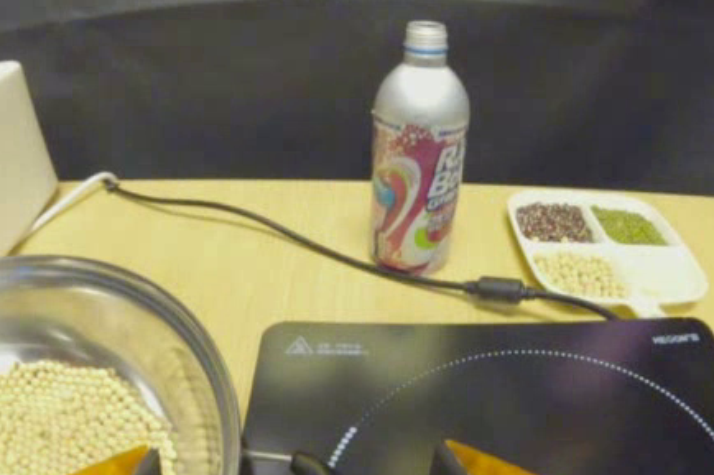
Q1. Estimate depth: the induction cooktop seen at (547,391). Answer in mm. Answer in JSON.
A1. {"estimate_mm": 239}

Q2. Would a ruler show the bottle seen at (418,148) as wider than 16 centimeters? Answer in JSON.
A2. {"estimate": false}

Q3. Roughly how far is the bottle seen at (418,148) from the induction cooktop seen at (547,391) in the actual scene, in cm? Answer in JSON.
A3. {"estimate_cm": 19}

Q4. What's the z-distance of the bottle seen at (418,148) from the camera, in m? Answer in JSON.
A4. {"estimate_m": 0.34}

